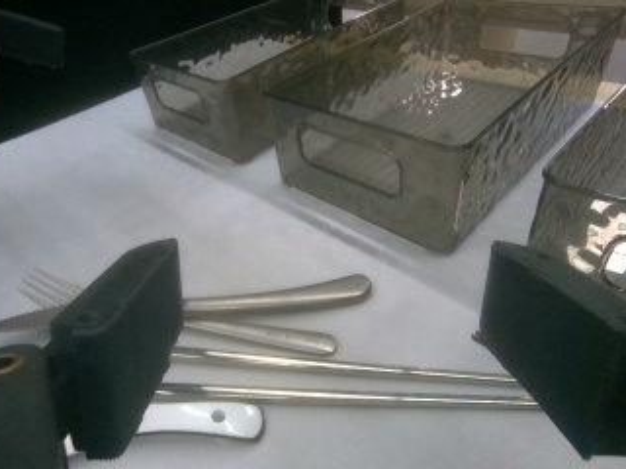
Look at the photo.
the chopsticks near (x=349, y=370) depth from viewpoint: 0.212 meters.
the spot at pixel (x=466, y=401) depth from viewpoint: 0.195 meters.
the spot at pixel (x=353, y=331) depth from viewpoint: 0.231 meters.
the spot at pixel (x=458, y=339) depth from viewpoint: 0.221 meters.
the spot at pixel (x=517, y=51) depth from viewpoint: 0.416 meters.
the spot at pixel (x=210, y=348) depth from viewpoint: 0.230 meters.
